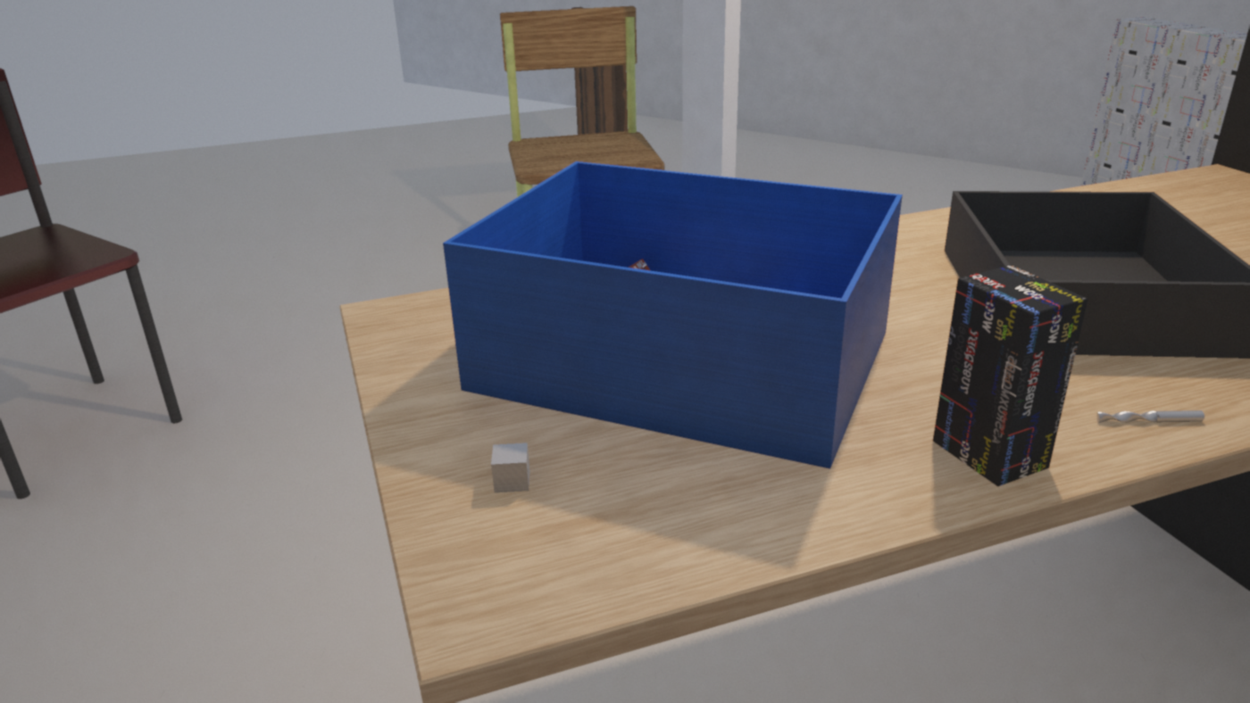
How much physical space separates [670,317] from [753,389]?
0.101 meters

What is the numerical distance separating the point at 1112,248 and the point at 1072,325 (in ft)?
2.009

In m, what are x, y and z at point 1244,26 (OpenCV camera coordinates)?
(2.309, -1.213, 3.446)

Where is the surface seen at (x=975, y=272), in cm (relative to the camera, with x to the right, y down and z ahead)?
(43.9, -9.9, 115.8)

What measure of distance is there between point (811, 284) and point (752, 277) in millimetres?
73

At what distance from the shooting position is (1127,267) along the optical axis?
1242 millimetres

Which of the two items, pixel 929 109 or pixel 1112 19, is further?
pixel 929 109

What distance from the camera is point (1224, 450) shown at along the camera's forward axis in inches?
33.98

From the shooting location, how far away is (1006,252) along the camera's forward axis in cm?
129.7

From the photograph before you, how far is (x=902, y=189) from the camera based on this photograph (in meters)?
3.891

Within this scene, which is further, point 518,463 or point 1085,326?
point 1085,326

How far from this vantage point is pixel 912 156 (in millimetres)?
4315

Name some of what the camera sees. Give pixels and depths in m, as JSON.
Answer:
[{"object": "cube", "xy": [510, 467], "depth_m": 0.822}]

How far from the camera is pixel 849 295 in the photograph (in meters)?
0.784

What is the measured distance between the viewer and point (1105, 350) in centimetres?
102.9

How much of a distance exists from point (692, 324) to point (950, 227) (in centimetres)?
60.8

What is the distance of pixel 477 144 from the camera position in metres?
4.688

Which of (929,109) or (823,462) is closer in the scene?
(823,462)
